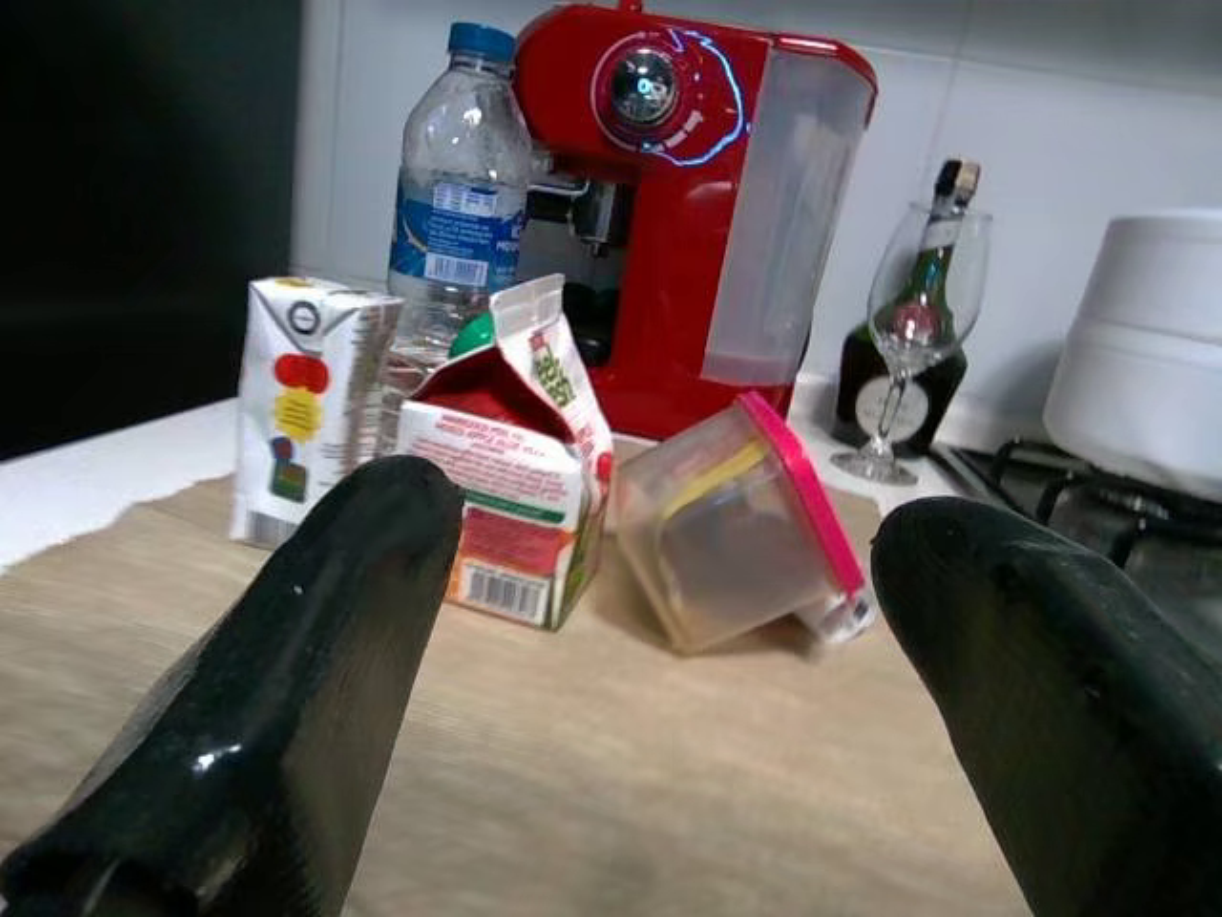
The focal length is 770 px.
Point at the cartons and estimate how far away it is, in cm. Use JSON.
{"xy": [501, 476], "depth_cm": 24.6}
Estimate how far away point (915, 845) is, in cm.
20.2
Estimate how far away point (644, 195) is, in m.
0.498
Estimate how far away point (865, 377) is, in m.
0.603
